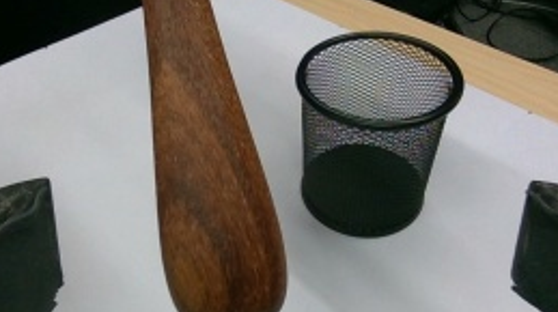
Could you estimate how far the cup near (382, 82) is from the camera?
I'd say 12 in.
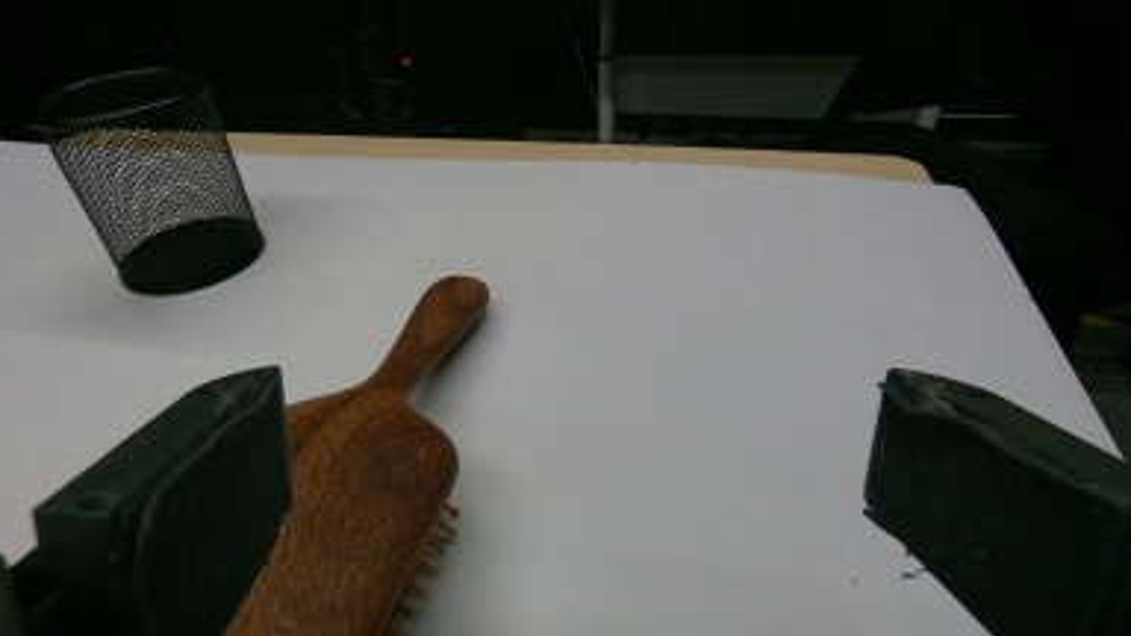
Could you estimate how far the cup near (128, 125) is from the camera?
I'd say 12 in.
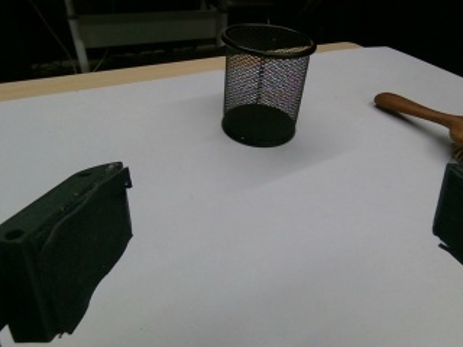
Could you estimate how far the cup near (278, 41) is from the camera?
I'd say 12 in.
